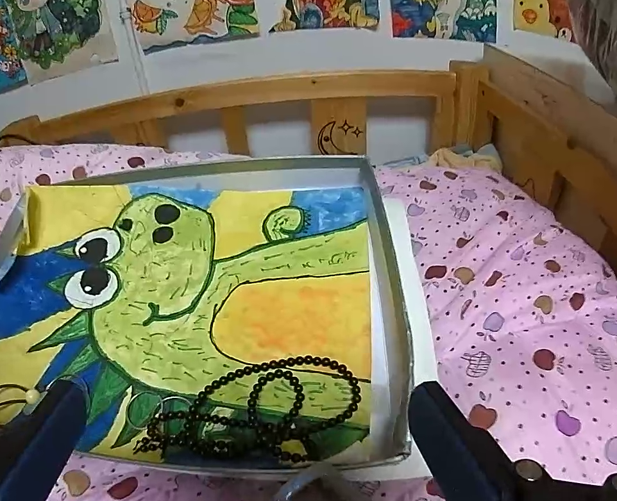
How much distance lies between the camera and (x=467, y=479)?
0.070 metres

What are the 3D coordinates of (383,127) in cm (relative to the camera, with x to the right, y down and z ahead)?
(17.5, -27.6, 85.4)

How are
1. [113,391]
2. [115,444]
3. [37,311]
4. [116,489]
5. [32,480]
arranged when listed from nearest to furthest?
[32,480] → [116,489] → [115,444] → [113,391] → [37,311]

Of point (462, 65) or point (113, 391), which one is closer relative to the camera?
point (113, 391)

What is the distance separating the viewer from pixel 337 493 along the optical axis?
0.173 m

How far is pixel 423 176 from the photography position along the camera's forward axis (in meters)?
0.427

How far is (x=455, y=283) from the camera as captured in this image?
0.298 metres

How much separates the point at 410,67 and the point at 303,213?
2.070 ft

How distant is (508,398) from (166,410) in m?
0.223

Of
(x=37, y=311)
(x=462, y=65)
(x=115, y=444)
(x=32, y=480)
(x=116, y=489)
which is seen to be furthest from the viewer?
(x=462, y=65)

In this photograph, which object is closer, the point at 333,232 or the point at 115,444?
the point at 115,444

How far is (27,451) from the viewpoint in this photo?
0.057 m

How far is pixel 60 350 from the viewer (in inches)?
10.24

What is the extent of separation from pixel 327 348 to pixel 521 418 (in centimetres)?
14.0

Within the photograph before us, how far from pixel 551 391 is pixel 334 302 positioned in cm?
17.0

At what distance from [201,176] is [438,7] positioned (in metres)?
0.706

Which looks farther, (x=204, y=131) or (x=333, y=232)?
(x=204, y=131)

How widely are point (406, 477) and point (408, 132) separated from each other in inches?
31.70

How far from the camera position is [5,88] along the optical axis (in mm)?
717

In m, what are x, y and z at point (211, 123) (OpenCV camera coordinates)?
(-0.205, -0.280, 0.815)

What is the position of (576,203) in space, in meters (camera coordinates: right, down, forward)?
(0.412, -0.076, 0.494)

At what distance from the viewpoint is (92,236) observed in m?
0.333

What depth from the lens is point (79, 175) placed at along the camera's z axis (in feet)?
1.271
